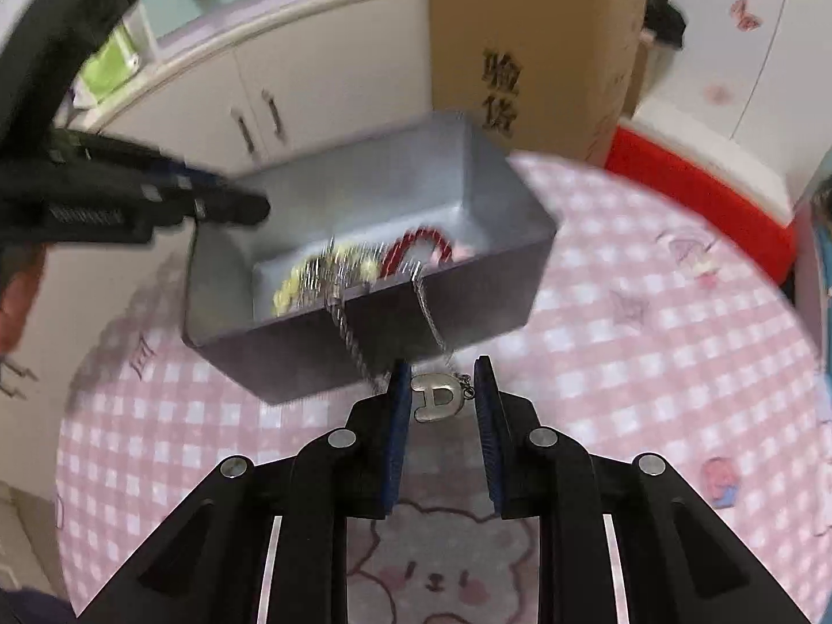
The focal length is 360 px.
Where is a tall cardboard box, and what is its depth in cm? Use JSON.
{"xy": [533, 46], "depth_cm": 60.7}
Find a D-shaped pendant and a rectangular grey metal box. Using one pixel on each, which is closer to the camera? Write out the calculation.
D-shaped pendant: pixel (424, 384), depth ~ 12.8 cm
Rectangular grey metal box: pixel (440, 174), depth ~ 19.1 cm
Depths: 12.8 < 19.1
Closer to the camera: D-shaped pendant
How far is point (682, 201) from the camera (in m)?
0.935
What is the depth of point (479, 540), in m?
0.119
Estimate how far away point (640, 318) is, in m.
0.175
